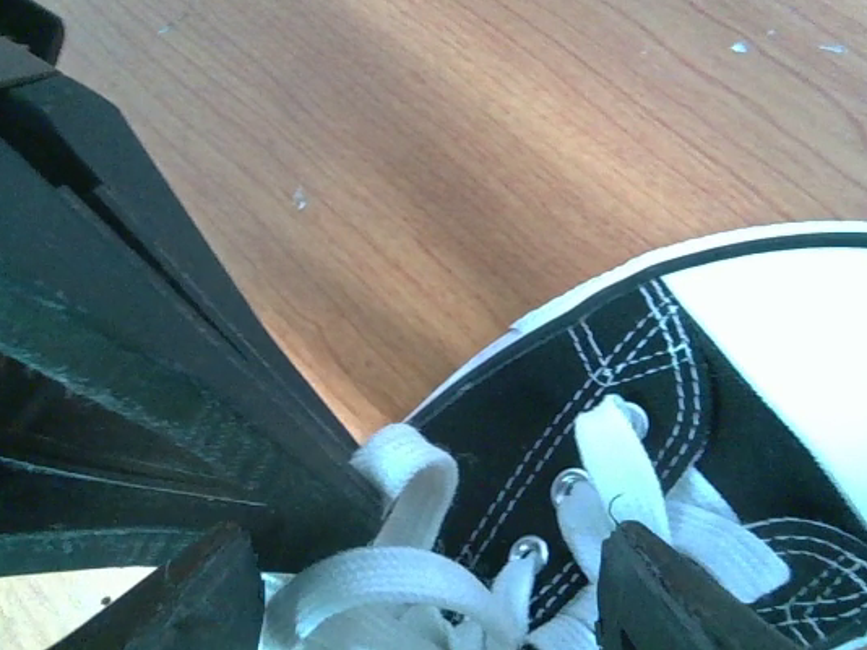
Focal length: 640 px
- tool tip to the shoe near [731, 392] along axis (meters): 0.04
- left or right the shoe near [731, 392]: right
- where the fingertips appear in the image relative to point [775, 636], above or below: above
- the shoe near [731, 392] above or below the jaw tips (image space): above
